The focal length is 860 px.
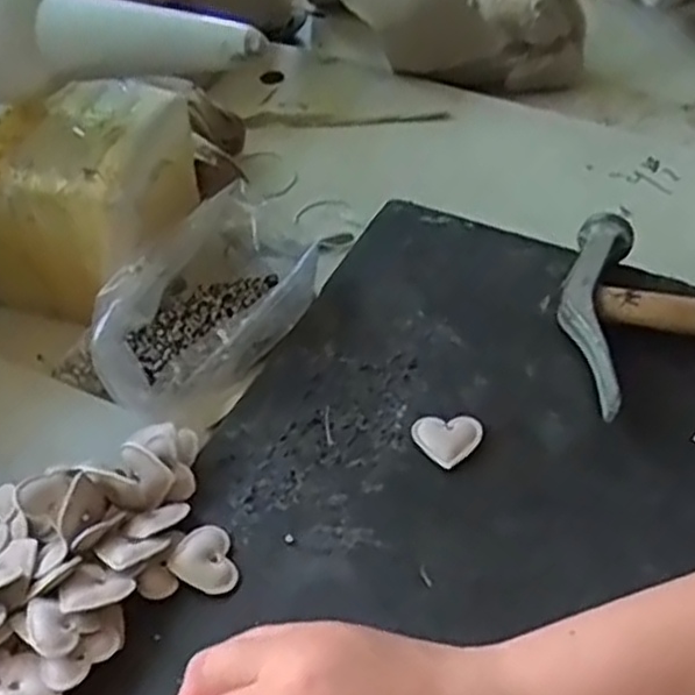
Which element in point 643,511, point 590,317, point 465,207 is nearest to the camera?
point 643,511

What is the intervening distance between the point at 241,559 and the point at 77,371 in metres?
0.16

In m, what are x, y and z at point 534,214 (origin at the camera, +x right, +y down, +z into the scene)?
(0.137, -0.097, 0.639)

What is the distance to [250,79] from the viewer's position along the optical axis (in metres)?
0.72

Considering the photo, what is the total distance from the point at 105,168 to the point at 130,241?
0.04 m

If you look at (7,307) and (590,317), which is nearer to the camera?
(590,317)

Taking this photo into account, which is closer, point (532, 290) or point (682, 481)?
point (682, 481)

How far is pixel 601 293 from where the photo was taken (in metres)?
0.47

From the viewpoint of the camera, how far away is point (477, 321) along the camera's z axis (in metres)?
0.49

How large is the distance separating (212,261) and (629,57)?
1.504ft

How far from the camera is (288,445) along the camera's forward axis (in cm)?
44.2

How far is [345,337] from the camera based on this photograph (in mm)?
488

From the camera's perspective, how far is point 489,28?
27.00 inches

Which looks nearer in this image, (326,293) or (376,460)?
(376,460)

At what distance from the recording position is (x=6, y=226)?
473mm

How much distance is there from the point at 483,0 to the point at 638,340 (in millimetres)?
347

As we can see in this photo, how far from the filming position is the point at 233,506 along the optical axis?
418mm

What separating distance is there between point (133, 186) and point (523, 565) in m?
0.28

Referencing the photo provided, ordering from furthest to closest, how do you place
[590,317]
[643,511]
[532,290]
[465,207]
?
1. [465,207]
2. [532,290]
3. [590,317]
4. [643,511]

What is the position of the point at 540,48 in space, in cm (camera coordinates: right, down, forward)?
(15.6, -24.1, 70.3)

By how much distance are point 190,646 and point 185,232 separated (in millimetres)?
225

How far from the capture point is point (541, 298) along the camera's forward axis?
496 millimetres

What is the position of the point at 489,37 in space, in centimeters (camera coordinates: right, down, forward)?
(11.3, -24.7, 69.3)
